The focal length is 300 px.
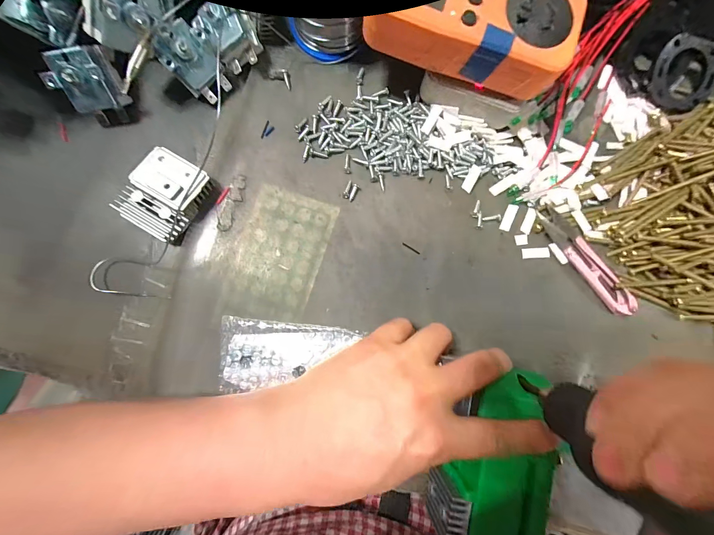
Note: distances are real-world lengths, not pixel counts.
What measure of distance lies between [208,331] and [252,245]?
7.1 centimetres

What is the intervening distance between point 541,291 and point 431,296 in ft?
0.28

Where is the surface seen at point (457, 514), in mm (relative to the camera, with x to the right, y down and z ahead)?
(58, 143, 174)

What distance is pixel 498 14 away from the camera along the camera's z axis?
6.84 inches

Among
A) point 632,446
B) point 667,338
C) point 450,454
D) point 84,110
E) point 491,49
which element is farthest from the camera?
point 667,338

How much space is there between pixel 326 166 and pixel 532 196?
16.3 centimetres

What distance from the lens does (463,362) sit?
164 millimetres

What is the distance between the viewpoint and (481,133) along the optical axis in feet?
0.76

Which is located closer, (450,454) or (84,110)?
(450,454)

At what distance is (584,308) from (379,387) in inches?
7.31

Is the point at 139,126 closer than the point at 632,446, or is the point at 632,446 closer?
the point at 632,446

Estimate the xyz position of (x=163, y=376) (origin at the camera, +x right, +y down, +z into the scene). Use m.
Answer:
(-0.137, 0.077, 0.212)

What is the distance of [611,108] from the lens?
24.5 centimetres

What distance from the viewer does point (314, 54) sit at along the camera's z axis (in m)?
0.24

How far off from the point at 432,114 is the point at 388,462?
0.23 meters

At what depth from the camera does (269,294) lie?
0.22m

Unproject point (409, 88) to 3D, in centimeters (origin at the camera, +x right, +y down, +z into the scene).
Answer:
(4.1, -14.1, 23.5)

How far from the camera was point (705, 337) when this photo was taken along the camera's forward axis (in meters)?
0.24

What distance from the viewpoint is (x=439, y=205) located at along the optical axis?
234 millimetres

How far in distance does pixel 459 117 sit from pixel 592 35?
0.12 m

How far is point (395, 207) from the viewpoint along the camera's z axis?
0.23 meters

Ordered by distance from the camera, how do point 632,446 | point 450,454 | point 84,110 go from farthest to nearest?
point 84,110
point 450,454
point 632,446
